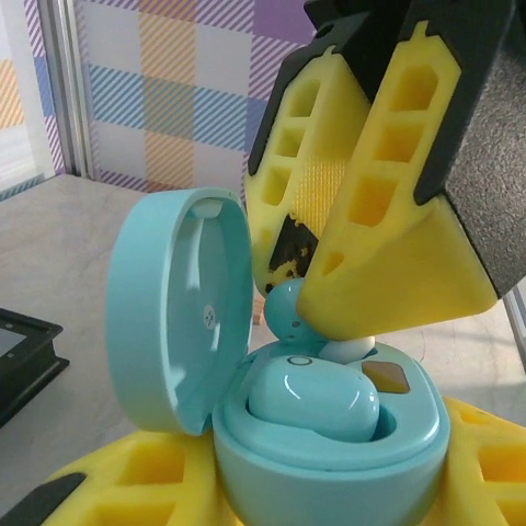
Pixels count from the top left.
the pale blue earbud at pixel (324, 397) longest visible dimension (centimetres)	2.0
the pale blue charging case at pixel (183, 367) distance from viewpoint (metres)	0.072
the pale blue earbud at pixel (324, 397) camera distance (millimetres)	63
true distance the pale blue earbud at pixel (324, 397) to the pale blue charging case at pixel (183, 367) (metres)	0.025
